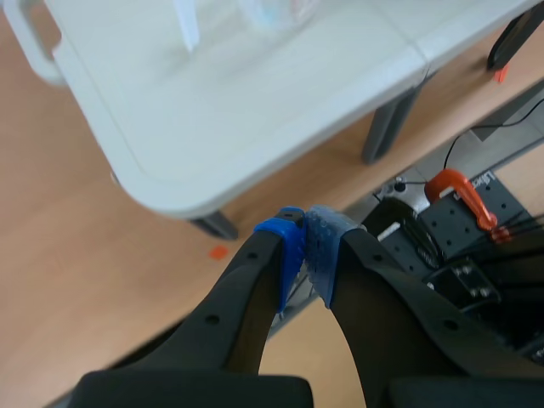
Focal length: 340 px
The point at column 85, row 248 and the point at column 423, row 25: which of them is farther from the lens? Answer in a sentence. Between the point at column 85, row 248 and the point at column 423, row 25, the more distant from the lens is the point at column 85, row 248.
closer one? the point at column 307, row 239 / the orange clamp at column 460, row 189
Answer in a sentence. Comparing the point at column 307, row 239 with the orange clamp at column 460, row 189, the nearer to the camera is the point at column 307, row 239.
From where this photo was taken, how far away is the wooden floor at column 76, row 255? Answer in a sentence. From the viewpoint of this photo, the wooden floor at column 76, row 255 is 50.1 centimeters away.
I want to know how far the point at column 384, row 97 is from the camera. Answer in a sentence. The range from the camera to the point at column 384, row 97 is 28.6 centimeters.
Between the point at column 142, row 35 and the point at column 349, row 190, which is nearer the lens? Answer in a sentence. The nearer to the camera, of the point at column 349, row 190 and the point at column 142, row 35, is the point at column 142, row 35.
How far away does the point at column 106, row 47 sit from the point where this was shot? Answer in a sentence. Looking through the camera, the point at column 106, row 47 is about 31.2 centimeters away.
